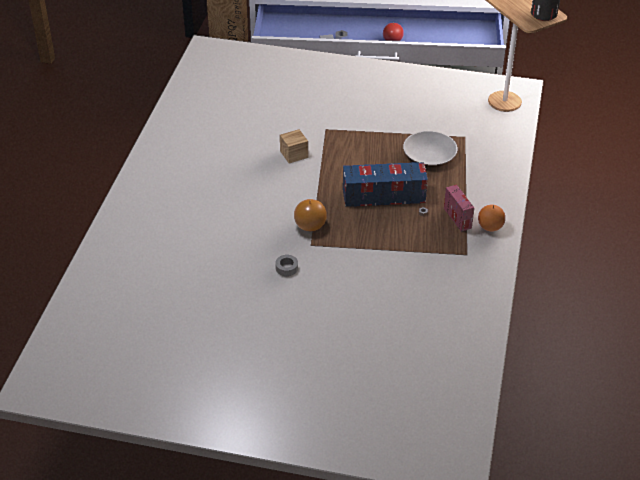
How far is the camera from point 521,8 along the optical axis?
2877 millimetres

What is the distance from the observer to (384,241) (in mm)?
2708

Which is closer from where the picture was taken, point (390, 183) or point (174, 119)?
point (390, 183)

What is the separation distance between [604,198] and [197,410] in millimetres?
1899

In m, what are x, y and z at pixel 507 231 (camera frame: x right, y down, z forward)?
(0.446, -0.020, 2.739)

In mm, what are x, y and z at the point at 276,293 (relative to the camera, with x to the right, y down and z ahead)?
(-98, 120, 2585)

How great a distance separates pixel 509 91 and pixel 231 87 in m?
0.760

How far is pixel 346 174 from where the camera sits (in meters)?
2.770

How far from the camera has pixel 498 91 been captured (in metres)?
3.137

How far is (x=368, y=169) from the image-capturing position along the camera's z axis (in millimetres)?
2784

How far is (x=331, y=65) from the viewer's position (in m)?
3.236

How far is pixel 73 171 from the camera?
3836mm

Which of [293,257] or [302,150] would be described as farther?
[302,150]

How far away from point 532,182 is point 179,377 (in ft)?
5.862

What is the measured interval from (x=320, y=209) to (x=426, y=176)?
277 mm

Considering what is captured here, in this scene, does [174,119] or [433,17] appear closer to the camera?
[174,119]

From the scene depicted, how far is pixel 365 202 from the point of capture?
9.159 feet
